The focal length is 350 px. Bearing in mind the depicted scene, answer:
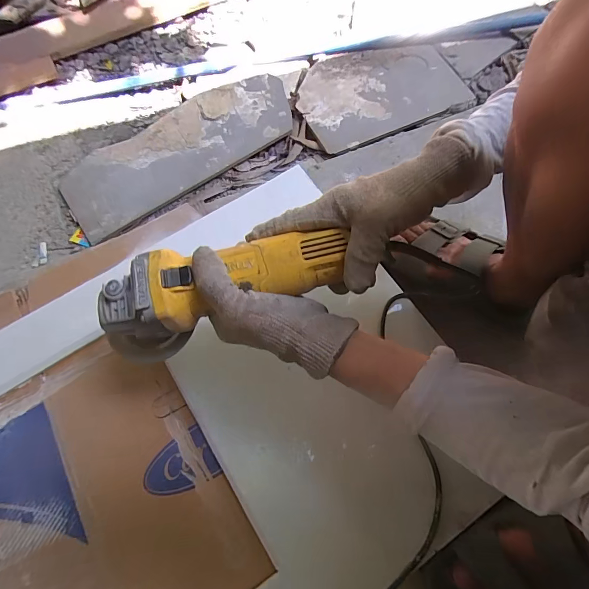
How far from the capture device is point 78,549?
42.6 centimetres

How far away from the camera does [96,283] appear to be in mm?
526

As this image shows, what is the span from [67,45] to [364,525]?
105.3 centimetres

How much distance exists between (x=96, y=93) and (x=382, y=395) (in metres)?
0.811

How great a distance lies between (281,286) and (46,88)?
2.520 feet

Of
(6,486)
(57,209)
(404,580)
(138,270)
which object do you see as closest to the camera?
(138,270)

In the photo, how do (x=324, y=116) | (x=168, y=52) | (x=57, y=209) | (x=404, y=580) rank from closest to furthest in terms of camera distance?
(x=404, y=580)
(x=57, y=209)
(x=324, y=116)
(x=168, y=52)

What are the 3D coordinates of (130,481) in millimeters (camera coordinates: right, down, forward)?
(-212, 241, 451)

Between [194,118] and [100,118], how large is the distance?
7.88 inches

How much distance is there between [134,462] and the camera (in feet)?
1.502

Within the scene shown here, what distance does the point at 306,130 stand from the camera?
0.673 metres

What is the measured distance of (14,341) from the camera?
502 mm

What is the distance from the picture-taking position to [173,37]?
0.781 metres

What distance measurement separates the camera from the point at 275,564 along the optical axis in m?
0.416

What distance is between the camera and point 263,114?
0.669 metres

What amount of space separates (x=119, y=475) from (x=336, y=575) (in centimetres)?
29.5

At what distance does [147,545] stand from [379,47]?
3.111ft

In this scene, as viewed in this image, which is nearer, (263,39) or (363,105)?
(363,105)

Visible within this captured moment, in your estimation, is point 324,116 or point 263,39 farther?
point 263,39

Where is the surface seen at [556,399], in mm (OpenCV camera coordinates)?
(202, 81, 269)

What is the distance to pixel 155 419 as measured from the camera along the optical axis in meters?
0.476

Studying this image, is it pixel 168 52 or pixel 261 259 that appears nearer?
pixel 261 259

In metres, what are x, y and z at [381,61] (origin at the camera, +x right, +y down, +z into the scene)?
(0.183, -0.487, 0.731)
